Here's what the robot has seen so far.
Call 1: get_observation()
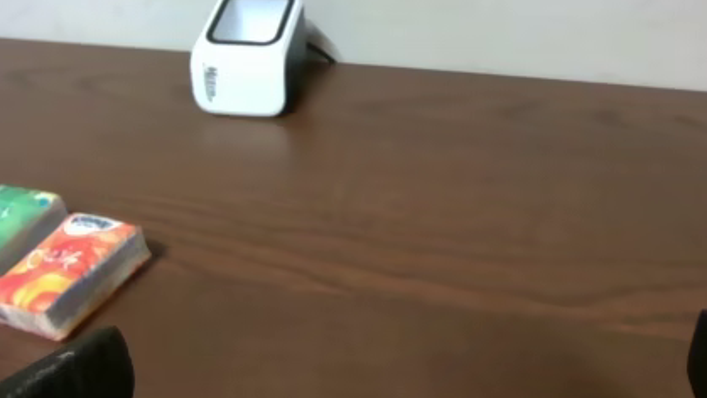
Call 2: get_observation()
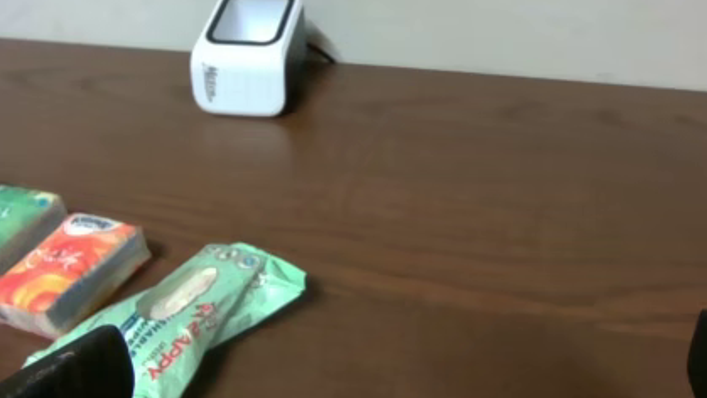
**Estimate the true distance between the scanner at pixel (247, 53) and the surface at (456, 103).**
~0.200 meters

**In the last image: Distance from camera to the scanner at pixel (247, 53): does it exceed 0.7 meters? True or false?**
False

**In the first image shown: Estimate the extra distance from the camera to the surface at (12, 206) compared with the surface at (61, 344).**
~0.053 meters

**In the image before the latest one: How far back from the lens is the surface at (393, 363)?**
~0.286 meters

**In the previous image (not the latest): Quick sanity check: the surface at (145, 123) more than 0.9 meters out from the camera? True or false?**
False

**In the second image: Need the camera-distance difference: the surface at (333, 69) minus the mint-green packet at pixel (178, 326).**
~0.323 meters

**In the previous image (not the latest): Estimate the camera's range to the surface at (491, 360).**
~0.284 meters

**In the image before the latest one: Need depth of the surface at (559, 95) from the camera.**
~0.529 meters

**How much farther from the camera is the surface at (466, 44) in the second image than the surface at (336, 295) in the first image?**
0.238 meters

